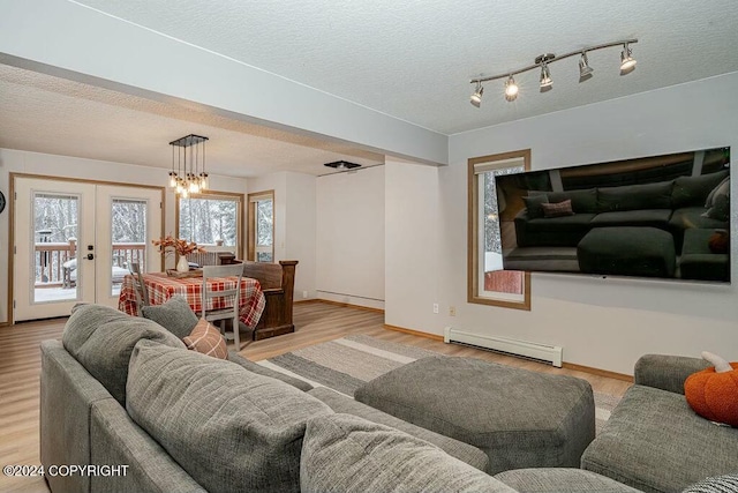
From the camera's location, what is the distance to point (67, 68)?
1.83m

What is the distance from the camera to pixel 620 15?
2010 millimetres

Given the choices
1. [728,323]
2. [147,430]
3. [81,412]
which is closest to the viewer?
[147,430]

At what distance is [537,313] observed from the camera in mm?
3732

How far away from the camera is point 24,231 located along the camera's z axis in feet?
17.3

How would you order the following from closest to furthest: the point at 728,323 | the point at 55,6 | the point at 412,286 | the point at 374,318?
the point at 55,6 < the point at 728,323 < the point at 412,286 < the point at 374,318

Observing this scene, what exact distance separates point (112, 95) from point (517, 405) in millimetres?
3637

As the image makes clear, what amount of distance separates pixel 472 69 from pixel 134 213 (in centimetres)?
583

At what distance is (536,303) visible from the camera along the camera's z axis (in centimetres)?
373

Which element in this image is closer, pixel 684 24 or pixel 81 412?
pixel 81 412

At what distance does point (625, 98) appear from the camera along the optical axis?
320 cm

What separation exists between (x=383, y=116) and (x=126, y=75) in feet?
6.91

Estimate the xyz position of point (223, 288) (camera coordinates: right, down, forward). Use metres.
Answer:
(-1.53, 0.43, 3.96)

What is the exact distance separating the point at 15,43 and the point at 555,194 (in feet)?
12.1

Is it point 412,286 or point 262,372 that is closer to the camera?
point 262,372

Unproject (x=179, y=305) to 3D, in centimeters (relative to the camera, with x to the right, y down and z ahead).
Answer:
(-112, 35, 222)

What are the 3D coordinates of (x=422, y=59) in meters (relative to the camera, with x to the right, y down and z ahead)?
(0.35, -1.22, 2.48)

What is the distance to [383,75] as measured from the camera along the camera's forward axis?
2.72 meters

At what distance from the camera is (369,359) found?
3785 mm

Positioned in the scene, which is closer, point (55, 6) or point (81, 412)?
point (81, 412)

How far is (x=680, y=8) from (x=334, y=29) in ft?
5.91

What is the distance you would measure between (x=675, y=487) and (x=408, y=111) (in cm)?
312

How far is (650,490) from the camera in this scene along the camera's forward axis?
1.22 metres
